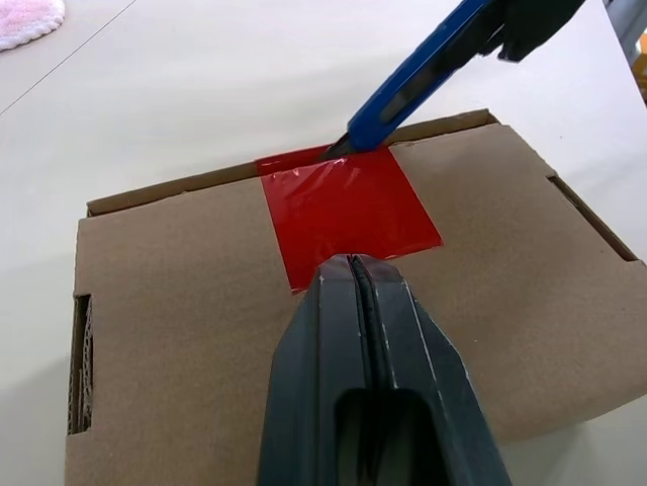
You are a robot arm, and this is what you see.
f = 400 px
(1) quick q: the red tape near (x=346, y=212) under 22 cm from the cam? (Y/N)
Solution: Y
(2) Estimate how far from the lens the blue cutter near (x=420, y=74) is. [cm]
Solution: 14.3 cm
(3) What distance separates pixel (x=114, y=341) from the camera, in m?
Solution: 0.104 m
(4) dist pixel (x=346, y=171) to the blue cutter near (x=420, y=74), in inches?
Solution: 1.7 in
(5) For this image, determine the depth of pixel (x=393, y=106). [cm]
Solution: 14.7 cm
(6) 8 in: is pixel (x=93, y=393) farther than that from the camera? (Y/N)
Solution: N
